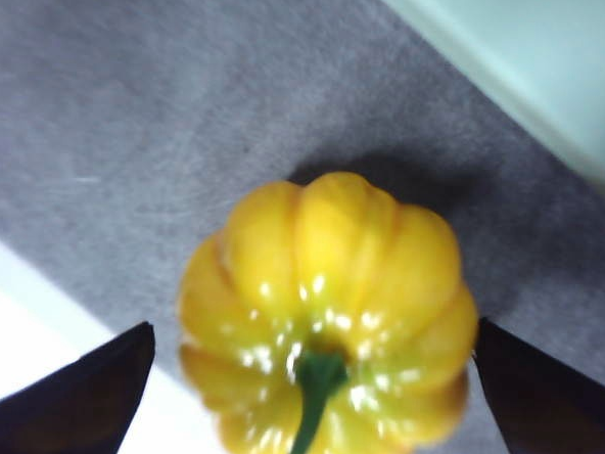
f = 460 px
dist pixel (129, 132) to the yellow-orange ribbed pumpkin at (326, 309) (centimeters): 9.7
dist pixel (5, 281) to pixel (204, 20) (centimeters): 12.5
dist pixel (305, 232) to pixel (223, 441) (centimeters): 5.3
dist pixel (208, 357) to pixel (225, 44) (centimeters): 9.5
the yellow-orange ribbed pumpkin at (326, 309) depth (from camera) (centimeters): 10.5
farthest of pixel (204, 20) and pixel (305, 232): pixel (204, 20)
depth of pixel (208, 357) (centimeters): 11.0
